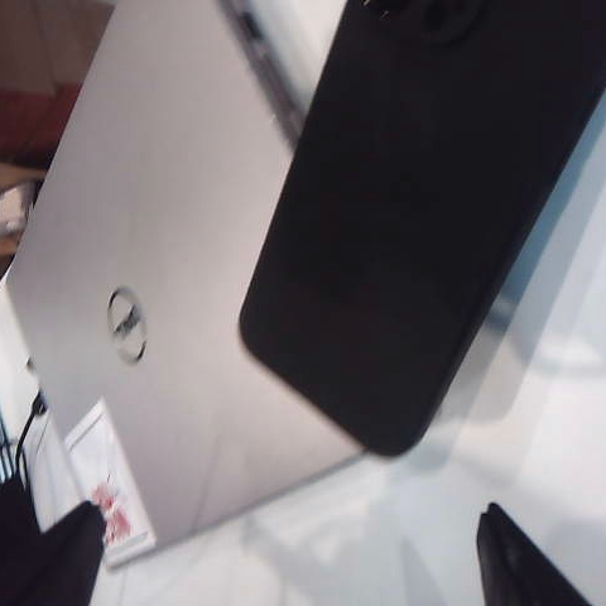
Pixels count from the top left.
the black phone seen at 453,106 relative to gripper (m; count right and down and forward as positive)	(0.037, -0.044, 0.105)
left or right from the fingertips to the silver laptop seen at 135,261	left
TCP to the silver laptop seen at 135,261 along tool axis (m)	0.200
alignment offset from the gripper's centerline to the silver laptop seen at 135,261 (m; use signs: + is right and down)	(-0.104, 0.056)
